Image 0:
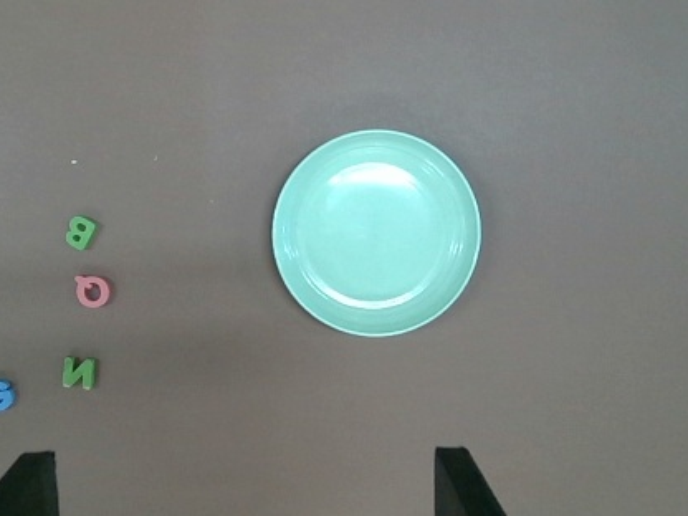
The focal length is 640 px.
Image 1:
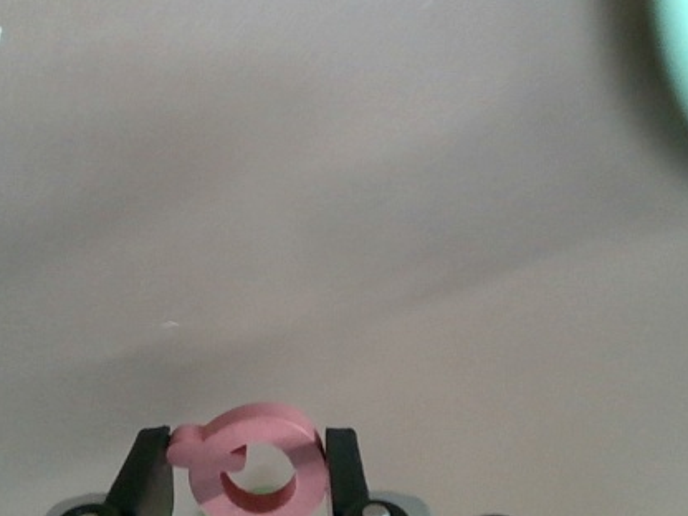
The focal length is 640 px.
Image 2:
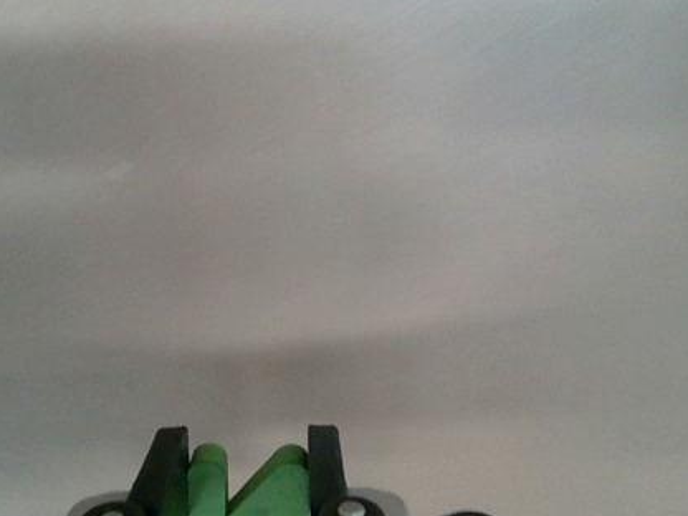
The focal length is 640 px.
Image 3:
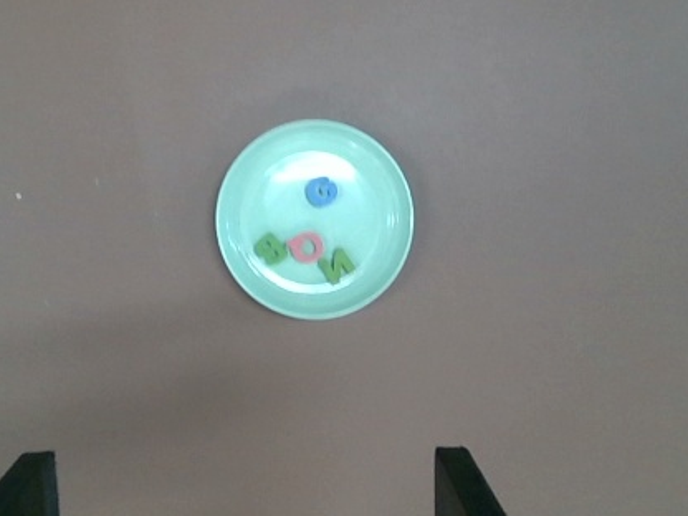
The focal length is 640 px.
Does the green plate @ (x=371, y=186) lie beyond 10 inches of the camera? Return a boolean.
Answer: True
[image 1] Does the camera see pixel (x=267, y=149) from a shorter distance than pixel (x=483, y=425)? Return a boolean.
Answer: True
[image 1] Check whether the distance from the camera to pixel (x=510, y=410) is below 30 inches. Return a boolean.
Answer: True
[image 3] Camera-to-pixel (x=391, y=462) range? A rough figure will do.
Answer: Roughly 27 inches.
